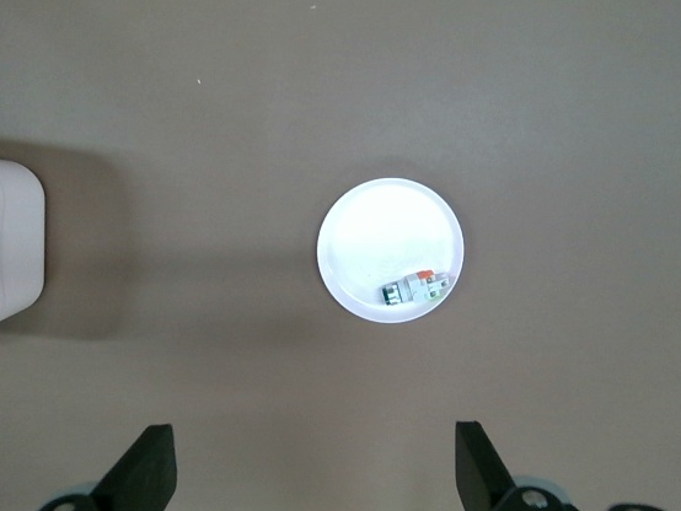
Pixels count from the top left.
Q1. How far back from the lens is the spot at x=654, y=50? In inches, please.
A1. 22.4 inches from the camera.

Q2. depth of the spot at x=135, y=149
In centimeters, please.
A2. Estimated at 61.3 centimeters.

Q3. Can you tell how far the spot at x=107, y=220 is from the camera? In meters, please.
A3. Close to 0.629 meters.

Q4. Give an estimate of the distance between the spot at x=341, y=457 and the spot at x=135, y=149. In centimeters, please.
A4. The distance is about 50.0 centimeters.

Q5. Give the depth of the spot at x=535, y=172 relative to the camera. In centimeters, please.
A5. The camera is 59.6 centimeters from the spot at x=535, y=172.

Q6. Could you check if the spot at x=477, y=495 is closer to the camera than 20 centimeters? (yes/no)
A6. yes

